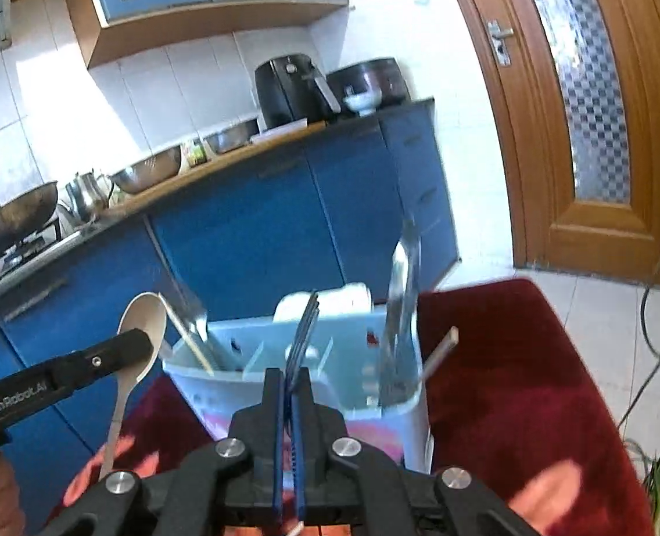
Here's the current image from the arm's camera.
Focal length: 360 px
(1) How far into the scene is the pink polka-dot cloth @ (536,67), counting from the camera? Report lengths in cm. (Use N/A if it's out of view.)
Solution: N/A
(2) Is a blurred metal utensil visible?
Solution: Yep
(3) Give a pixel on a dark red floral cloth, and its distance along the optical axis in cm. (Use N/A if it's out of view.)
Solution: (502,383), 32 cm
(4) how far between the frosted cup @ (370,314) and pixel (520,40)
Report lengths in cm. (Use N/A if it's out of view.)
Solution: N/A
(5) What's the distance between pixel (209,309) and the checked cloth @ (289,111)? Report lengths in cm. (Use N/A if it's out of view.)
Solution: N/A
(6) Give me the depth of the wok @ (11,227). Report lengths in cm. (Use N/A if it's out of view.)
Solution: 56
